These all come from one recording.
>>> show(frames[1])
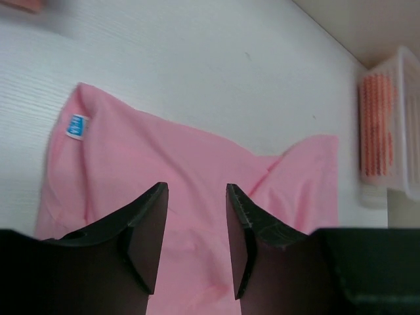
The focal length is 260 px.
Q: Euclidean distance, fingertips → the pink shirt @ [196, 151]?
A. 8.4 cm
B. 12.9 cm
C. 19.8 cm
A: C.
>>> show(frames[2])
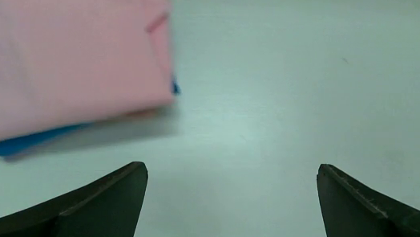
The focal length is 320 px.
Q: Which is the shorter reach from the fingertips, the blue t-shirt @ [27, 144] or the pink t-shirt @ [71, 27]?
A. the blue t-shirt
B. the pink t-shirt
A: B.
